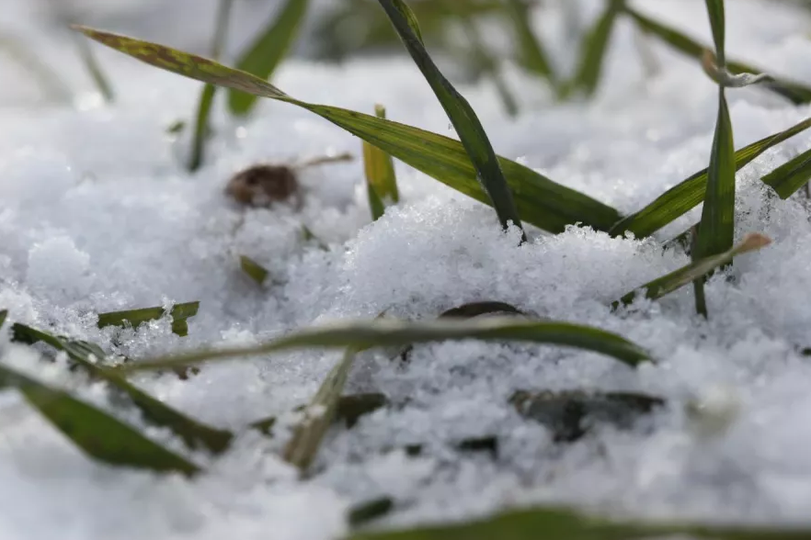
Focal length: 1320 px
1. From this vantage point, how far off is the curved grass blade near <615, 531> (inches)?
about 5.4in
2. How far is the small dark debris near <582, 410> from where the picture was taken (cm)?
about 16.8cm
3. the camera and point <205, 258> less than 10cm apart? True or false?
false
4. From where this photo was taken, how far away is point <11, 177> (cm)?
about 22.6cm
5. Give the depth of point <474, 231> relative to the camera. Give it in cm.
about 19.4cm
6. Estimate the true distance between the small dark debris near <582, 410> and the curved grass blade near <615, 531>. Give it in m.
about 0.032m
